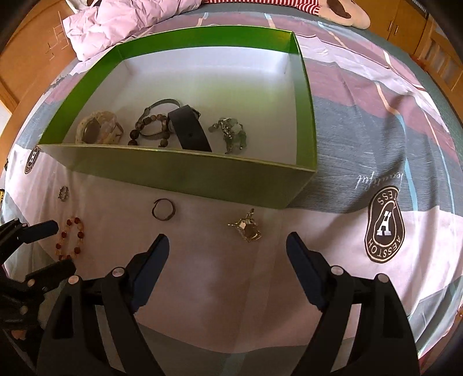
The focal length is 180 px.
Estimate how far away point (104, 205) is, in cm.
15.3
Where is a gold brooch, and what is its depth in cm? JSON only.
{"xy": [246, 226], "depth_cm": 13.4}
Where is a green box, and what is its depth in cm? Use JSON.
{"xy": [233, 178], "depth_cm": 10.2}
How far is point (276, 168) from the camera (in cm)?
8.2
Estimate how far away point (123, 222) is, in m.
0.146
